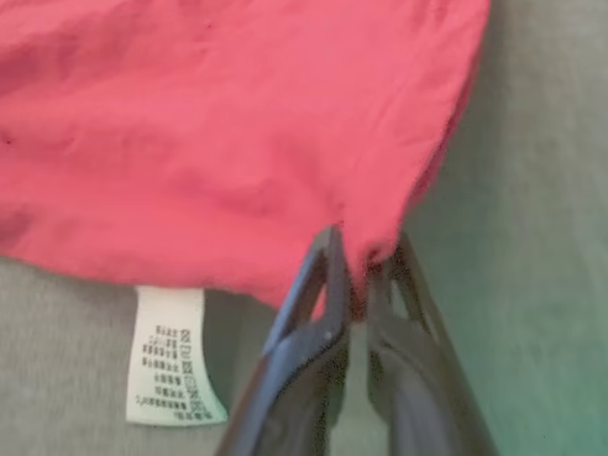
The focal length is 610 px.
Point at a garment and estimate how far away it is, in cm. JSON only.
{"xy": [122, 77], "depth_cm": 20.3}
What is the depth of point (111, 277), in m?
0.160
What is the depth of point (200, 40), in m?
0.199
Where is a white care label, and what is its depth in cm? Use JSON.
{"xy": [172, 398], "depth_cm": 13.7}
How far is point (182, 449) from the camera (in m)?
0.133
